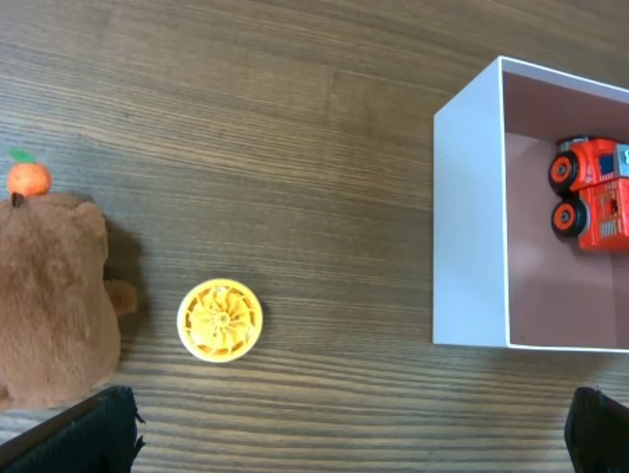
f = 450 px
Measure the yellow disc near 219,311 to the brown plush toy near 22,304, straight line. Around 102 millimetres
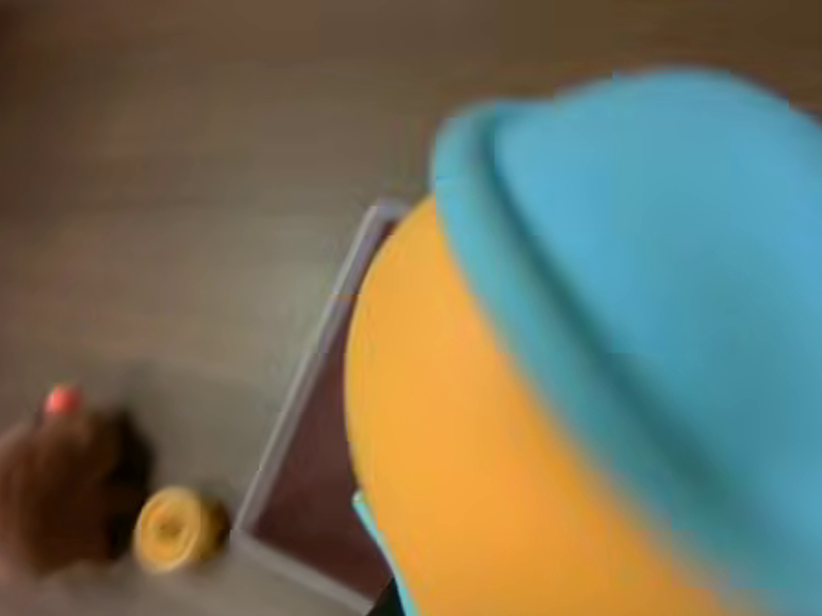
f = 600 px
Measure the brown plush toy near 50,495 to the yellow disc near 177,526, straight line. Around 85 millimetres
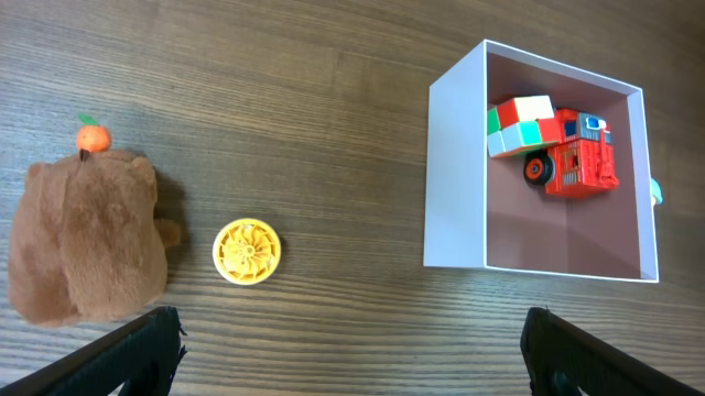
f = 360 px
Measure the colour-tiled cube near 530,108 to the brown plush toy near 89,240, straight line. Around 369 millimetres
